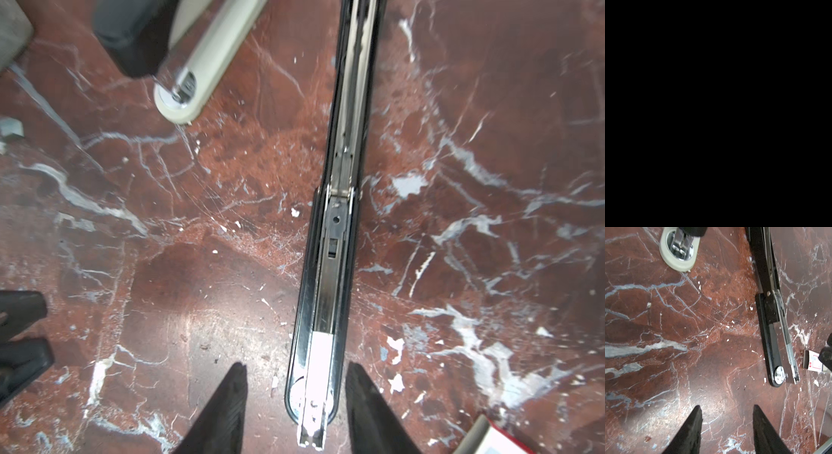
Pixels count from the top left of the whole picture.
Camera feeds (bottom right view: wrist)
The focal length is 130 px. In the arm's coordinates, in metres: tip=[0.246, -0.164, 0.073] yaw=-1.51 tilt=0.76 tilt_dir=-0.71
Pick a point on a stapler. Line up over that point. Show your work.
Stapler: at (772, 337)
Going straight down, the gripper lands at: (694, 389)
Gap right in the image ≈ 0.127 m
Gap up in the image ≈ 0.060 m
Image right, in the arm's axes = (cos(yaw), sin(yaw)) = (cos(-1.51), sin(-1.51)) = (0.061, -0.998)
Image up, in the arm's axes = (-sin(yaw), cos(yaw)) = (0.998, 0.061)
Move = gap right * image right + gap up * image up = 0.127 * (0.061, -0.998) + 0.060 * (0.998, 0.061) = (0.068, -0.123) m
Target = tip + move = (0.246, -0.164) + (0.068, -0.123) = (0.314, -0.287) m
Length of the move = sqrt(0.068^2 + (-0.123)^2) = 0.141 m
Lined up already (within 0.02 m)? 0.141 >= 0.02, so no
